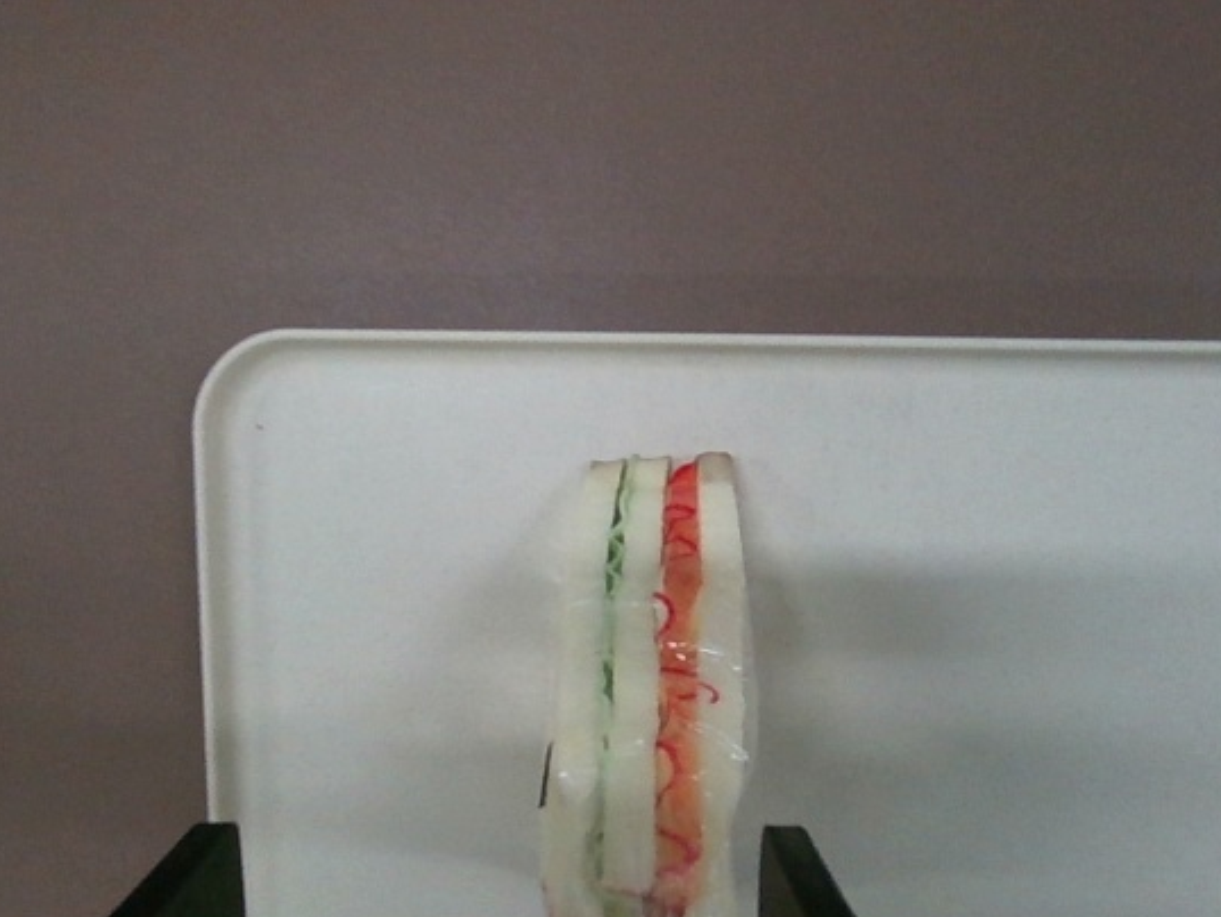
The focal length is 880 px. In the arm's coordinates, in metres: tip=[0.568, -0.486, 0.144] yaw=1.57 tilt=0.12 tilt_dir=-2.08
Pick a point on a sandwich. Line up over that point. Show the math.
Sandwich: at (650, 704)
Where the gripper would land: (556, 715)
Error right in the image ≈ 0.025 m
Error up in the image ≈ 0.004 m
Image right, in the arm's axes = (cos(yaw), sin(yaw)) = (cos(1.57), sin(1.57)) = (0.001, 1.000)
Image up, in the arm's axes = (-sin(yaw), cos(yaw)) = (-1.000, 0.001)
Move = error right · image right + error up · image up = 0.025 · (0.001, 1.000) + 0.004 · (-1.000, 0.001) = (-0.004, 0.025) m
Goal = tip + move = (0.568, -0.486) + (-0.004, 0.025) = (0.564, -0.461) m
Distance to move = √((-0.004)² + 0.025²) = 0.025 m
Lined up before moving (within 0.02 m)? 0.025 ≥ 0.02, so no
